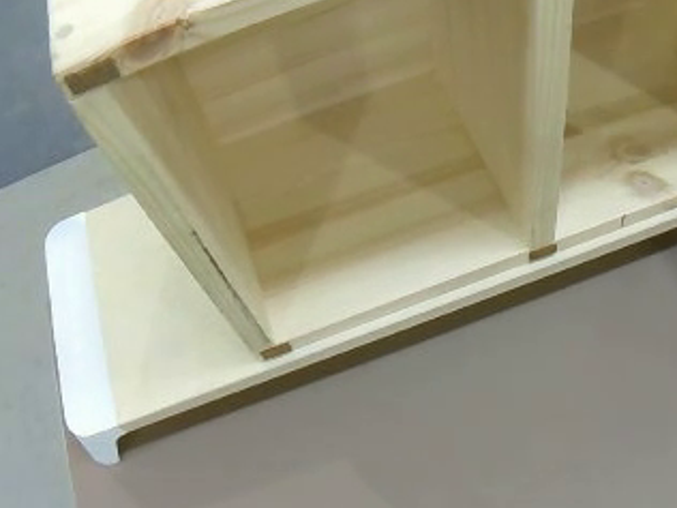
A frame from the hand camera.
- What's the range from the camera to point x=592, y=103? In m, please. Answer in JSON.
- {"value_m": 0.555}
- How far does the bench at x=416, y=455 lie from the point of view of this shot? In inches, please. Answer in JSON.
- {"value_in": 20.6}
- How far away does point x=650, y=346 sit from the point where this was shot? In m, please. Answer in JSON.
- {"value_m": 0.525}
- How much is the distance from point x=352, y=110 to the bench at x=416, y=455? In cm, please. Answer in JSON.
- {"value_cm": 26.5}
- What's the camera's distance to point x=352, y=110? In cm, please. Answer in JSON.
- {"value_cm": 59.7}
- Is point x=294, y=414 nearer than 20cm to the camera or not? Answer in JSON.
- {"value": false}
